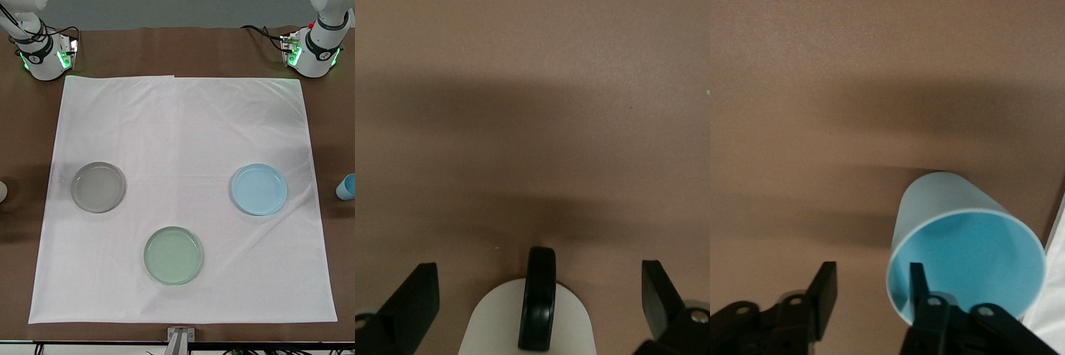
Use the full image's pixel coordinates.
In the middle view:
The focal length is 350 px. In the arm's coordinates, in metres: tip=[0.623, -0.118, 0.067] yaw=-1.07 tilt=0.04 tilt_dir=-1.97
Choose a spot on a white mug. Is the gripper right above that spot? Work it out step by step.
White mug: at (502, 323)
Spot straight below the gripper: (543, 215)
Gap right in the picture ≈ -0.024 m
Gap up in the picture ≈ -0.051 m
Picture right, in the arm's axes = (cos(yaw), sin(yaw)) = (cos(-1.07), sin(-1.07)) = (0.480, -0.877)
Picture up, in the arm's axes = (-sin(yaw), cos(yaw)) = (0.877, 0.480)
Move = gap right × picture right + gap up × picture up = -0.024 × (0.480, -0.877) + (-0.051) × (0.877, 0.480) = (-0.056, -0.003) m
New position = tip + move = (0.623, -0.118) + (-0.056, -0.003) = (0.567, -0.121) m
Distance to move = √((-0.056)² + (-0.003)²) = 0.056 m
Lined up (within 0.02 m)? 0.056 ≥ 0.02, so no
